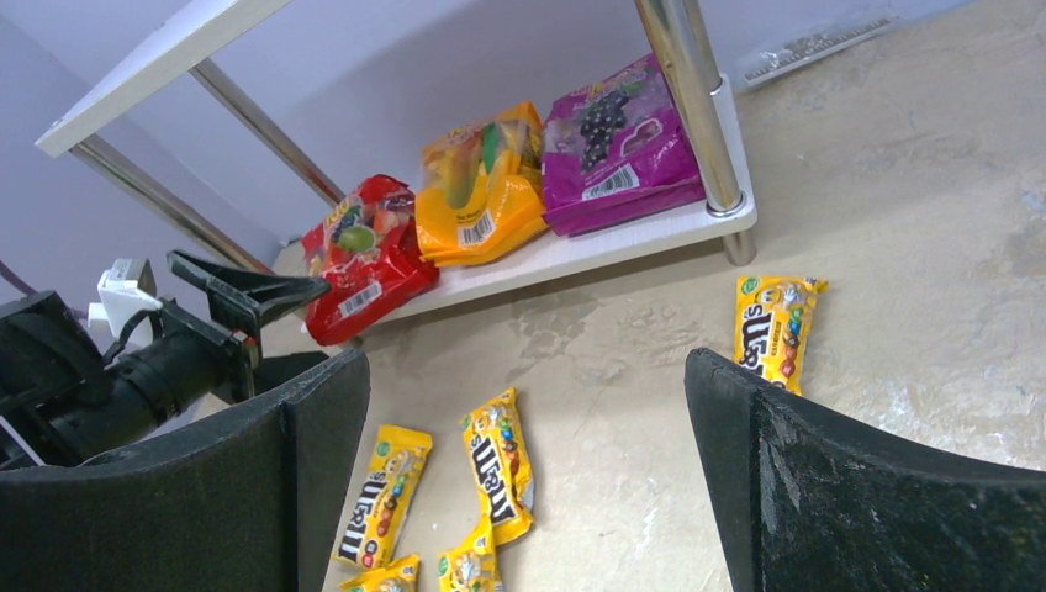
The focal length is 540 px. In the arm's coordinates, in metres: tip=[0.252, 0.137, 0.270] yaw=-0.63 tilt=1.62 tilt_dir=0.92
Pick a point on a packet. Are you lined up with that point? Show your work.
Packet: at (775, 299)
Spot straight below the gripper: (735, 584)
Error right in the image ≈ 0.079 m
Error up in the image ≈ 0.172 m
Image right, in the arm's axes = (cos(yaw), sin(yaw)) = (cos(-0.63), sin(-0.63)) = (0.808, -0.589)
Image up, in the arm's axes = (-sin(yaw), cos(yaw)) = (0.589, 0.808)
Move = error right · image right + error up · image up = 0.079 · (0.808, -0.589) + 0.172 · (0.589, 0.808) = (0.165, 0.092) m
New position = tip + move = (0.252, 0.137) + (0.165, 0.092) = (0.417, 0.229) m
Distance to move = √(0.165² + 0.092²) = 0.189 m
Lined up (within 0.02 m)? 0.189 ≥ 0.02, so no
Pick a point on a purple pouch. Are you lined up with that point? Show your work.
Purple pouch: at (619, 157)
Spot straight below the gripper: (735, 584)
Error right in the image ≈ 0.004 m
Error up in the image ≈ 0.297 m
Image right, in the arm's axes = (cos(yaw), sin(yaw)) = (cos(-0.63), sin(-0.63)) = (0.808, -0.589)
Image up, in the arm's axes = (-sin(yaw), cos(yaw)) = (0.589, 0.808)
Move = error right · image right + error up · image up = 0.004 · (0.808, -0.589) + 0.297 · (0.589, 0.808) = (0.178, 0.238) m
New position = tip + move = (0.252, 0.137) + (0.178, 0.238) = (0.430, 0.375) m
Distance to move = √(0.178² + 0.238²) = 0.297 m
Lined up (within 0.02 m)? 0.297 ≥ 0.02, so no
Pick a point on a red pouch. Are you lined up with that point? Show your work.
Red pouch: at (360, 247)
Spot straight below the gripper: (735, 584)
Error right in the image ≈ -0.273 m
Error up in the image ≈ 0.321 m
Image right, in the arm's axes = (cos(yaw), sin(yaw)) = (cos(-0.63), sin(-0.63)) = (0.808, -0.589)
Image up, in the arm's axes = (-sin(yaw), cos(yaw)) = (0.589, 0.808)
Move = error right · image right + error up · image up = -0.273 · (0.808, -0.589) + 0.321 · (0.589, 0.808) = (-0.032, 0.420) m
New position = tip + move = (0.252, 0.137) + (-0.032, 0.420) = (0.220, 0.557) m
Distance to move = √((-0.032)² + 0.420²) = 0.421 m
Lined up (within 0.02 m)? 0.421 ≥ 0.02, so no
